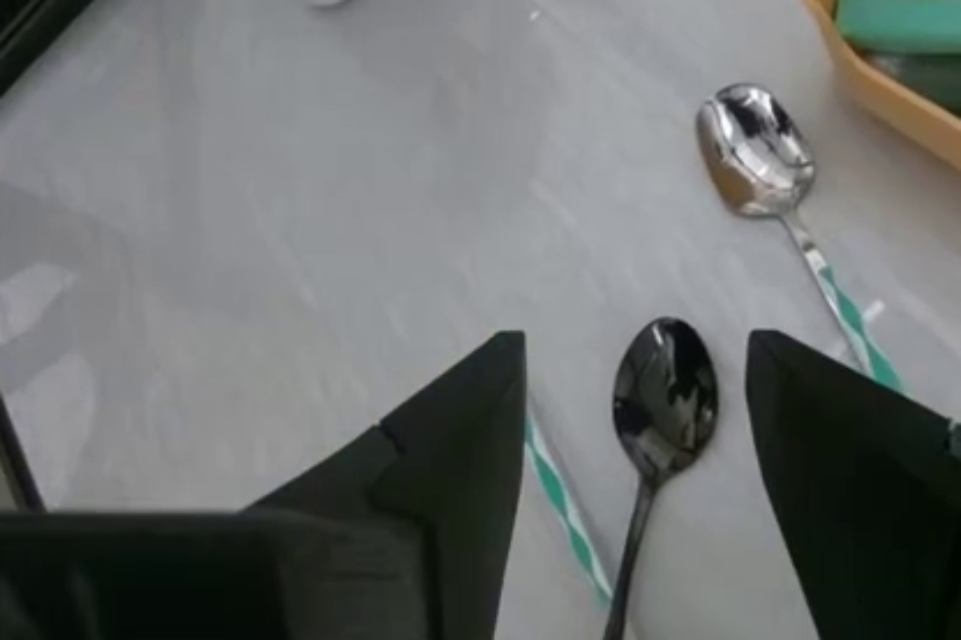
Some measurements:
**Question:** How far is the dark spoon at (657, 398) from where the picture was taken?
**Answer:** 26.1 centimetres

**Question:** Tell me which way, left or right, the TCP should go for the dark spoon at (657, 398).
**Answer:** right

